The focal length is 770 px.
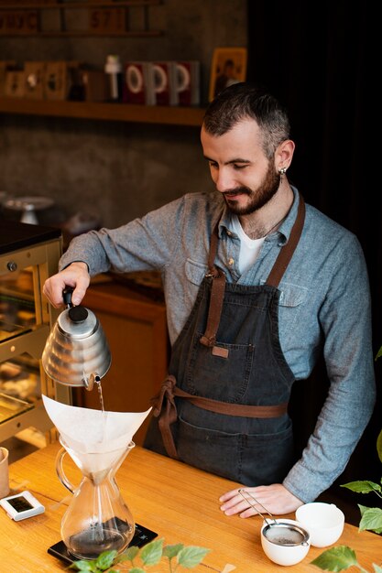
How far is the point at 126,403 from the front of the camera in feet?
11.4

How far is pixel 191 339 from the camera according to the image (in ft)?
6.57

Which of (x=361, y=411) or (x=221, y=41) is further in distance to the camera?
(x=221, y=41)

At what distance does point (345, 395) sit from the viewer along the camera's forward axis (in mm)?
1852

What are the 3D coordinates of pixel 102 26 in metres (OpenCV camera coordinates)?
(-0.42, -1.22, 3.60)

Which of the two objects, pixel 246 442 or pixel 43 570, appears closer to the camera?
pixel 43 570

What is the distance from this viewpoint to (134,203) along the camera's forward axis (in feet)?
12.4

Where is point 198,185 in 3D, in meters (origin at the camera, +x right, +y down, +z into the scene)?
(0.03, -0.47, 3.53)

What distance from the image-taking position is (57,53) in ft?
12.6

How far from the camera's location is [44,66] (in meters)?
3.74

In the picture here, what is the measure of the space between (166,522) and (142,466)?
0.83 ft

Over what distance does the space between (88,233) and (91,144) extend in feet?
6.02

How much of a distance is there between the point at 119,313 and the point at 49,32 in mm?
1520

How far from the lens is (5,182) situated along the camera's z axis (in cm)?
431

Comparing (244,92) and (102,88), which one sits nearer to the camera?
(244,92)

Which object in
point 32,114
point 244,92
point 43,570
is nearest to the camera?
point 43,570

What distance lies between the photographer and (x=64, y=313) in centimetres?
151

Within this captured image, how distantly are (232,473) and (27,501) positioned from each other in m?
0.58

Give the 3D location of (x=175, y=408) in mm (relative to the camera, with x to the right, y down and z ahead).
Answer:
(-41, 324, 2033)

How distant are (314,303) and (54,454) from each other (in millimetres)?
732

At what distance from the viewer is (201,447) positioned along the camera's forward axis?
6.59 feet

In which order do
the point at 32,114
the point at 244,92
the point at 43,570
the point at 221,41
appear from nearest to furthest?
the point at 43,570 < the point at 244,92 < the point at 221,41 < the point at 32,114

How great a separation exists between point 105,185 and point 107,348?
2401 mm
